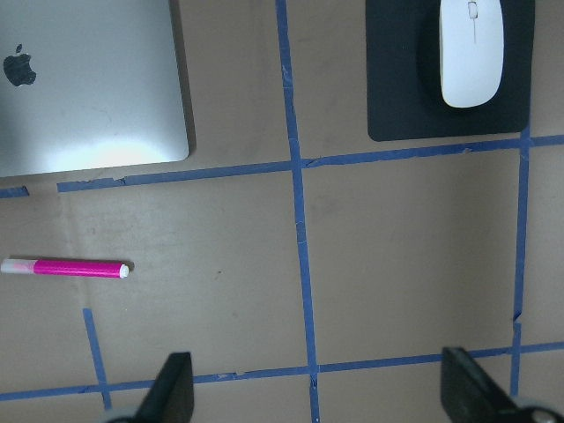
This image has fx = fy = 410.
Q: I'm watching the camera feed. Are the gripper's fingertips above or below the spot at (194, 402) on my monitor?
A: In the 2D image, the gripper's fingertips are above the spot at (194, 402).
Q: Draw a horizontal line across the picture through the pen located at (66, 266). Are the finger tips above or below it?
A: The finger tips appear below the pen located at (66, 266) in the picture.
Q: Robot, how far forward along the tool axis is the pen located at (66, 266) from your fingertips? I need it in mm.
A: About 273 millimetres along the axis.
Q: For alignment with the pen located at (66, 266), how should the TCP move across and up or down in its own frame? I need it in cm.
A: Shift 24.4 centimetres left and 3.1 centimetres down.
